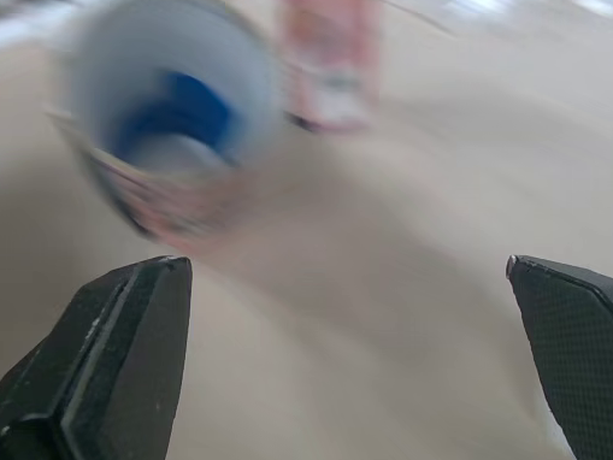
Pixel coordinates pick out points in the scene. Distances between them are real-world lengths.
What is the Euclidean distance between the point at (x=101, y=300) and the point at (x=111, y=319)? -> about 0.6 cm
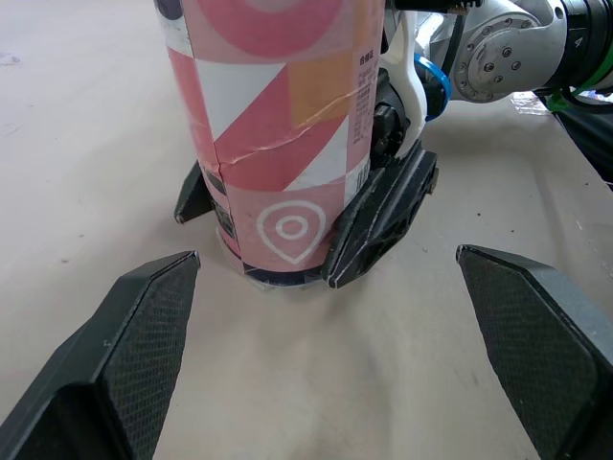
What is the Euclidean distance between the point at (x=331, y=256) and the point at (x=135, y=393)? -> about 7.8 cm
